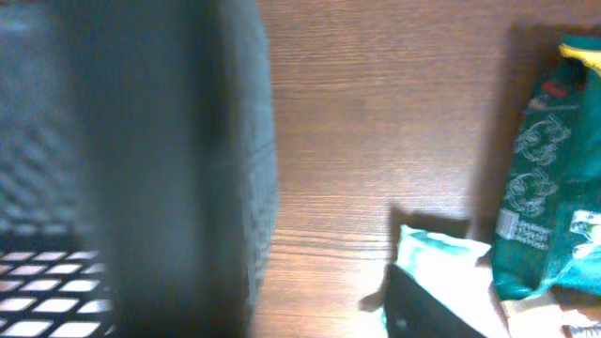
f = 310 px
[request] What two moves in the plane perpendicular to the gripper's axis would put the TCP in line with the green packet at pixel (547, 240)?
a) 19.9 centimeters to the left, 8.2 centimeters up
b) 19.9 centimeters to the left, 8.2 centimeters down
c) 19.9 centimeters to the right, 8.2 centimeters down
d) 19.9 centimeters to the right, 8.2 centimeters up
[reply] c
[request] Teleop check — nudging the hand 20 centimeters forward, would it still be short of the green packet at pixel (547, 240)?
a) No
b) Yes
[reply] a
